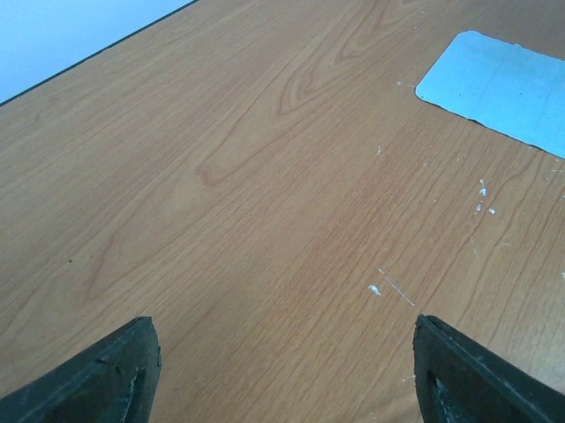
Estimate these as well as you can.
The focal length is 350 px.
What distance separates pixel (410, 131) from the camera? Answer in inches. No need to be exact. 11 inches
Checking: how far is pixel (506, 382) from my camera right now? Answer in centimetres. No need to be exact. 6 centimetres
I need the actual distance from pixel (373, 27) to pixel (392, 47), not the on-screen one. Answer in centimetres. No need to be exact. 4 centimetres
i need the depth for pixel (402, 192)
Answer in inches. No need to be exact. 10 inches
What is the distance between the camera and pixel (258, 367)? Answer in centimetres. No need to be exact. 18 centimetres
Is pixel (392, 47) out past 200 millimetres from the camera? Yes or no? Yes
